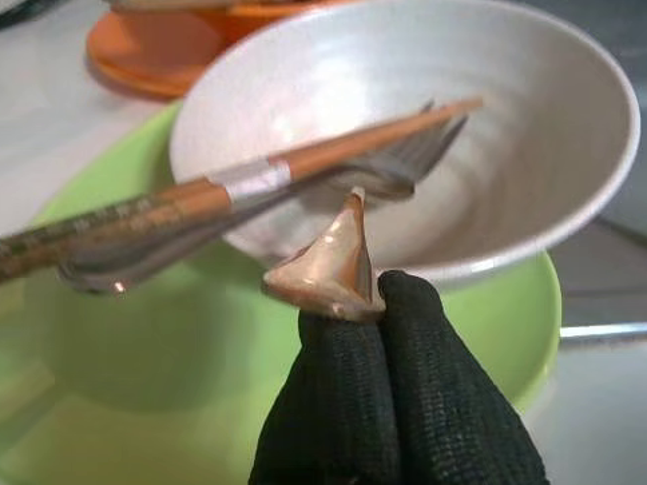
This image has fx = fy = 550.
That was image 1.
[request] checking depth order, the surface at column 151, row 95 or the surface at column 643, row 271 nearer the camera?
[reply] The surface at column 643, row 271.
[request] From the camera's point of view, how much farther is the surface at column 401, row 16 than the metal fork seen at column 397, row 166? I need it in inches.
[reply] Around 1.3 inches.
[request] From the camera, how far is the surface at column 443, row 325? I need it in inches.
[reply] Around 3.0 inches.
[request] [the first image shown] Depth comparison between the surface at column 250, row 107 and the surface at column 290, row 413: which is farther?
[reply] The surface at column 250, row 107.
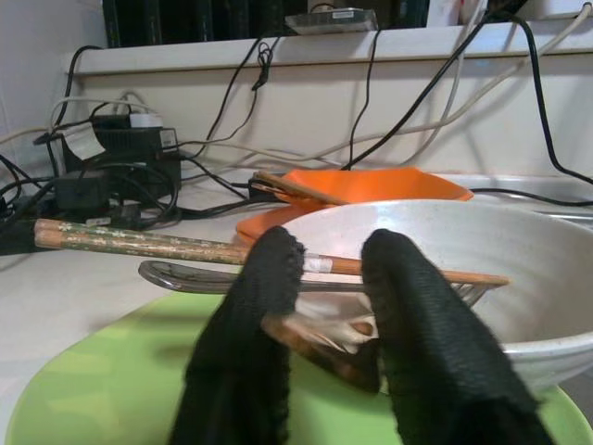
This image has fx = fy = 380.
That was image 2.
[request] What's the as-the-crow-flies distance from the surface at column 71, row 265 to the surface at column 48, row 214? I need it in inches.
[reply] Around 3.1 inches.
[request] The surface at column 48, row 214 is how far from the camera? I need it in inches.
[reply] Around 15.7 inches.
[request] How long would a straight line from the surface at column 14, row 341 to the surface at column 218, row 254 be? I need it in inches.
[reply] Around 6.9 inches.
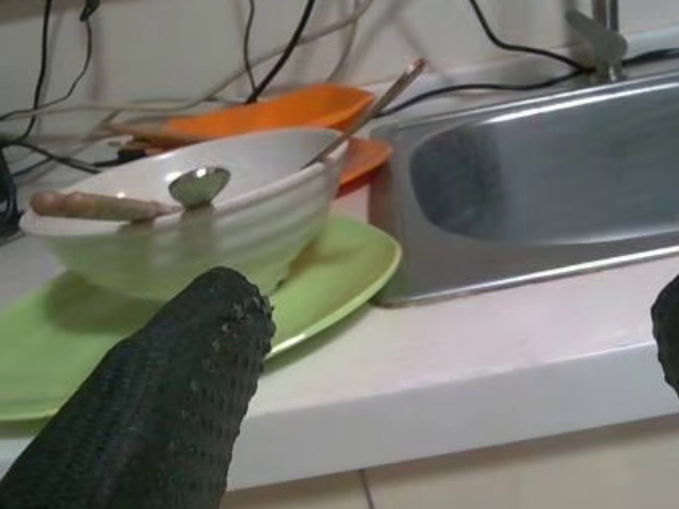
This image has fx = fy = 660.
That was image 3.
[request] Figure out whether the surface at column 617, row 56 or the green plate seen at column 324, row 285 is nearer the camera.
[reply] The green plate seen at column 324, row 285.
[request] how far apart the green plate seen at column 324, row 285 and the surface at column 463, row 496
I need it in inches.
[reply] Around 4.8 inches.
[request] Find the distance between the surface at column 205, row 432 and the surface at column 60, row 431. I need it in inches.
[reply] Around 0.7 inches.
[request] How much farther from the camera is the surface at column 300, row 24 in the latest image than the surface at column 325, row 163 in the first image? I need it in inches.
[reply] 18.4 inches.
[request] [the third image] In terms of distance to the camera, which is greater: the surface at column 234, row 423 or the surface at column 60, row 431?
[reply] The surface at column 234, row 423.
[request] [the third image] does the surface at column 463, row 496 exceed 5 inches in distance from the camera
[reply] Yes.
